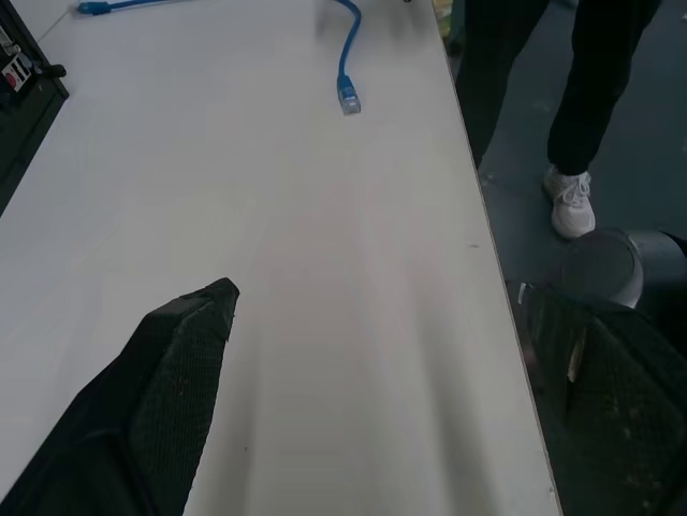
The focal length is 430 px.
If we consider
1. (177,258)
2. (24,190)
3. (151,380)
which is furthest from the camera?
(24,190)

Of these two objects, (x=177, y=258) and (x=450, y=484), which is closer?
(x=450, y=484)

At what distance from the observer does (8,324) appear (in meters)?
0.208

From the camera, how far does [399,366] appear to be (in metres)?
0.178

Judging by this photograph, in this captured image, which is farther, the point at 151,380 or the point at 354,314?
the point at 354,314

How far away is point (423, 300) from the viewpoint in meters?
0.197

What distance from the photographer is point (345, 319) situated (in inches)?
7.62

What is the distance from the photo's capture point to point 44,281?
22.4 centimetres

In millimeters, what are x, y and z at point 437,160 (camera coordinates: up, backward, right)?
(59, -255, 56)

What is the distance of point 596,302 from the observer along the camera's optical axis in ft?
0.264

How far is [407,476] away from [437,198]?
14.3cm

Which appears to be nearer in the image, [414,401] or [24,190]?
[414,401]

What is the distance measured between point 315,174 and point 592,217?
1.060m

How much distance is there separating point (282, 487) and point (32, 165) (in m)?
0.282

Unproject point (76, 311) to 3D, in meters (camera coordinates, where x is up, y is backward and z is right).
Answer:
(-0.026, -0.210, -0.135)

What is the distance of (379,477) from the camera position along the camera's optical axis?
15.3 cm

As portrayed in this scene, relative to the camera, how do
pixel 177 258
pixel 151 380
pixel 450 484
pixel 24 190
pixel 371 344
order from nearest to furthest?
1. pixel 151 380
2. pixel 450 484
3. pixel 371 344
4. pixel 177 258
5. pixel 24 190

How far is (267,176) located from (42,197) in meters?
0.150

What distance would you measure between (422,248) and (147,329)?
162mm

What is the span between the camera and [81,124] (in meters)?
0.318

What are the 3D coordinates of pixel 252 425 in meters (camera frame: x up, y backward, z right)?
(-0.066, -0.167, -0.037)

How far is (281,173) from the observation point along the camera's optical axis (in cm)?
25.8

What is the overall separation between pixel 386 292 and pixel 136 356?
145mm
